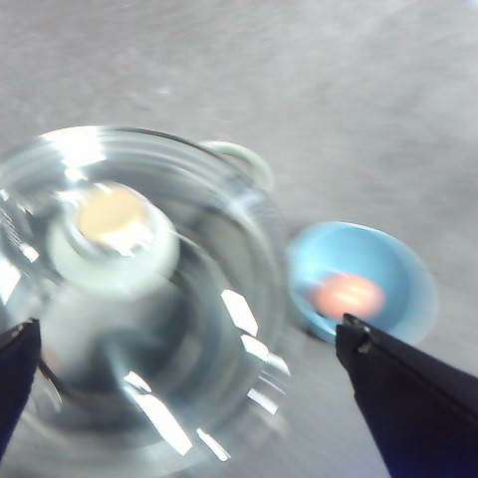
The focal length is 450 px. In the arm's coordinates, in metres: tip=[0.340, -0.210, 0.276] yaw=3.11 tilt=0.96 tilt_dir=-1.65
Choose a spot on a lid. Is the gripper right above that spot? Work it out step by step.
Lid: at (121, 236)
Where the gripper would land: (170, 470)
Offset right in the picture ≈ -0.032 m
Offset up in the picture ≈ 0.084 m
Picture right, in the arm's axes = (cos(yaw), sin(yaw)) = (cos(3.11), sin(3.11)) = (-1.000, 0.032)
Picture up, in the arm's axes = (-sin(yaw), cos(yaw)) = (-0.032, -1.000)
Move = offset right × picture right + offset up × picture up = -0.032 × (-1.000, 0.032) + 0.084 × (-0.032, -1.000) = (0.029, -0.085) m
Goal = tip + move = (0.340, -0.210) + (0.029, -0.085) = (0.369, -0.295) m
Length of the move = √(0.029² + (-0.085)²) = 0.090 m
Lined up (within 0.02 m)? 0.090 ≥ 0.02, so no
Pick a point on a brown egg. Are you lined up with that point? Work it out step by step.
Brown egg: at (353, 294)
Where the gripper would land: (170, 470)
Offset right in the picture ≈ 0.157 m
Offset up in the picture ≈ 0.134 m
Picture right, in the arm's axes = (cos(yaw), sin(yaw)) = (cos(3.11), sin(3.11)) = (-1.000, 0.032)
Picture up, in the arm's axes = (-sin(yaw), cos(yaw)) = (-0.032, -1.000)
Move = offset right × picture right + offset up × picture up = 0.157 × (-1.000, 0.032) + 0.134 × (-0.032, -1.000) = (-0.161, -0.129) m
Goal = tip + move = (0.340, -0.210) + (-0.161, -0.129) = (0.179, -0.339) m
Length of the move = √((-0.161)² + (-0.129)²) = 0.206 m
Lined up (within 0.02 m)? 0.206 ≥ 0.02, so no
